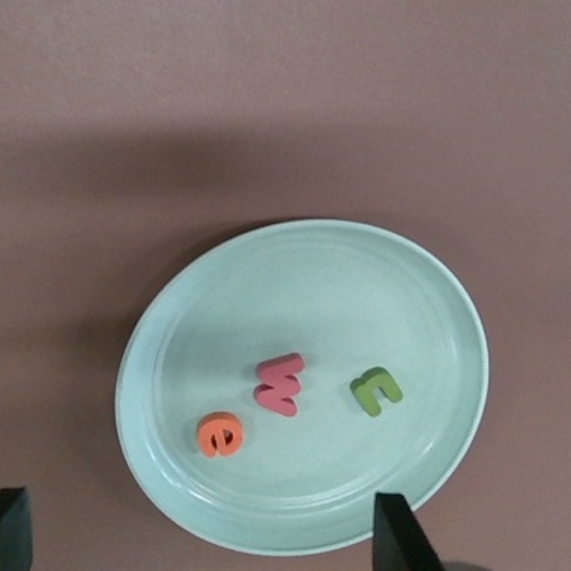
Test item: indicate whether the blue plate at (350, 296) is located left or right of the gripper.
Right, I think.
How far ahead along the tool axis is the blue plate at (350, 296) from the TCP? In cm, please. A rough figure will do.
That'd be 15 cm.
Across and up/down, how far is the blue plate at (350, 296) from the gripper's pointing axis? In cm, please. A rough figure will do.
Shift 7 cm to the right and 4 cm up.
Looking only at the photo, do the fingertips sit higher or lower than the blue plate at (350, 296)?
The fingertips are lower in the photo.
